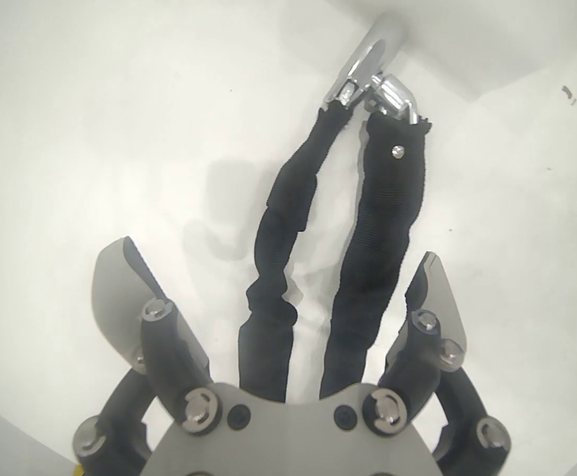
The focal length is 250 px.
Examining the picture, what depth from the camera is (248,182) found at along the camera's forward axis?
6.17 inches

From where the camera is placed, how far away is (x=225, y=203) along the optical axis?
161 mm

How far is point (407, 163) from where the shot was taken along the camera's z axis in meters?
0.126

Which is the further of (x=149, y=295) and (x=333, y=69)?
(x=333, y=69)

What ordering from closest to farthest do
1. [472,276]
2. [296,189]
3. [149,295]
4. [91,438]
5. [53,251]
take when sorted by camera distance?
[91,438], [149,295], [296,189], [472,276], [53,251]

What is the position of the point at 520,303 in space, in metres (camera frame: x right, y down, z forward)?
(0.149, 0.042, 0.149)

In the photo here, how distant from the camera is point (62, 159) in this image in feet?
0.543

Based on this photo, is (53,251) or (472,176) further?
(53,251)

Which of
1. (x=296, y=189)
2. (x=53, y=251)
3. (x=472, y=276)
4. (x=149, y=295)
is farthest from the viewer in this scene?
(x=53, y=251)

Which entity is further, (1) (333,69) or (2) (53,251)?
(2) (53,251)

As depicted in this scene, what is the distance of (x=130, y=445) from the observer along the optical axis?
67 millimetres

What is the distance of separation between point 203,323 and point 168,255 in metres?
0.055

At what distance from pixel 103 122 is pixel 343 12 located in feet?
0.513

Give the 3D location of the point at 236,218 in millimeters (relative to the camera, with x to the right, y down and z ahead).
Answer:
(-33, -13, 162)

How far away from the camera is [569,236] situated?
13.6cm

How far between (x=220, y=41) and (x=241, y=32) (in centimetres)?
1.3

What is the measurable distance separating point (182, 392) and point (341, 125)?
0.418 feet

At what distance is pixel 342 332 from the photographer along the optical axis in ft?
0.501

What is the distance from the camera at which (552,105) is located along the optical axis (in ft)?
0.411

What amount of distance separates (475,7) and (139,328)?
179 mm

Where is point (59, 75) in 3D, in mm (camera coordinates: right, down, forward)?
(-147, -104, 154)

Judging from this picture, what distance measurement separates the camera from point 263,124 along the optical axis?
0.487ft

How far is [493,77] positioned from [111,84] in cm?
22.0
